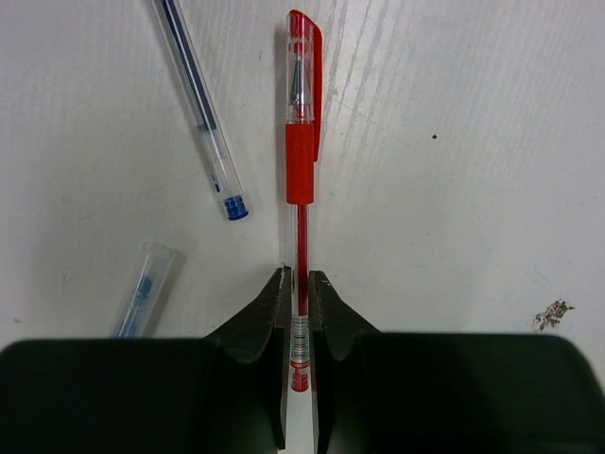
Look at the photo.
Of the surface at (393, 246) and the surface at (50, 144), the shallower in depth is the surface at (50, 144).
From the surface at (50, 144) to the surface at (261, 283) it is 0.093 m.
The depth of the red pen at (301, 160) is 0.135 m.
The surface at (261, 283) has a depth from the camera of 0.156 m.
The camera's distance to the surface at (480, 185) comes out to 0.164 m.
